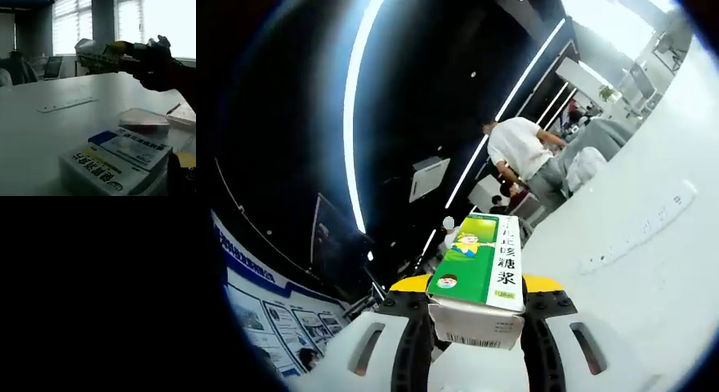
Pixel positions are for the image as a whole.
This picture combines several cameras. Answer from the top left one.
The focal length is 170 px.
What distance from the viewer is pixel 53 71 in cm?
305.1

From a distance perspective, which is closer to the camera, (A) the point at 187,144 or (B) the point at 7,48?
(A) the point at 187,144

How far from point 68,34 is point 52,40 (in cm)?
96.9

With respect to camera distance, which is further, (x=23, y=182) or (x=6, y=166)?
(x=6, y=166)

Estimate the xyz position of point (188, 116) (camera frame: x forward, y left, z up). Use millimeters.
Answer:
(480, -297, -66)

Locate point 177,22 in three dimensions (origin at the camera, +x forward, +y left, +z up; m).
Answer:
(2.263, -1.328, 1.164)

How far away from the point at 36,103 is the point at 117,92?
410mm

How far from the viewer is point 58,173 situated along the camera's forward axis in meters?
0.270

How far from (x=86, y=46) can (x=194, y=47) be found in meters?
2.407

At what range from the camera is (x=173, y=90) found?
90.0cm

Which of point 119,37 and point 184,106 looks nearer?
point 184,106

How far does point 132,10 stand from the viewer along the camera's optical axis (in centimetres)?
282.1

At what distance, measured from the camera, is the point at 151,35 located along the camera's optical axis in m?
2.684

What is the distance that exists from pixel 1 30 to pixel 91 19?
368.7 centimetres

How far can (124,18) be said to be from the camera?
3.024 m

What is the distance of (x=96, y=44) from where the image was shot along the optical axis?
1.366 ft

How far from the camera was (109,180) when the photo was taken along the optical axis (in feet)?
0.589
